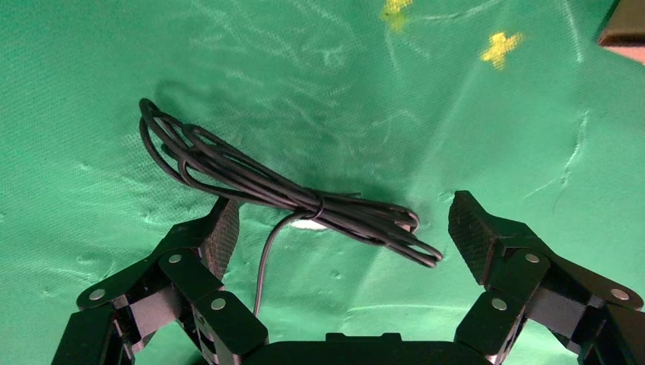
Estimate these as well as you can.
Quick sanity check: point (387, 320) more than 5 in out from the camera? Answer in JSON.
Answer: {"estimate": true}
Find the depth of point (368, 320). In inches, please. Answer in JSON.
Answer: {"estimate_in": 8.1}
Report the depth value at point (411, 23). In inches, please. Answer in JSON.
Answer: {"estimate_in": 5.2}
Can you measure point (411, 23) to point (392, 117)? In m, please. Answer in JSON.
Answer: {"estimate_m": 0.038}
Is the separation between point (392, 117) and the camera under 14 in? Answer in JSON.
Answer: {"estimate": true}
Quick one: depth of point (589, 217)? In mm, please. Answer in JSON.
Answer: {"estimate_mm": 207}
